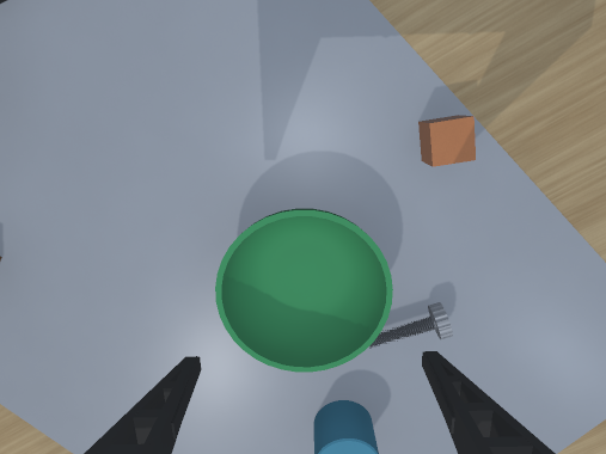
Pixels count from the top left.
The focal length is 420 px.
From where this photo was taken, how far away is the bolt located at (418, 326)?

roughly 23.1 centimetres

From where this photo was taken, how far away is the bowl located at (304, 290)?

roughly 23.4 centimetres

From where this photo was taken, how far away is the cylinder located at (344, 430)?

roughly 23.4 centimetres

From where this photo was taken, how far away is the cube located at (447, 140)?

roughly 19.5 centimetres

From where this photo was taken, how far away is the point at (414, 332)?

roughly 23.2 centimetres

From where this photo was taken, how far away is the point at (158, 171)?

roughly 22.0 centimetres

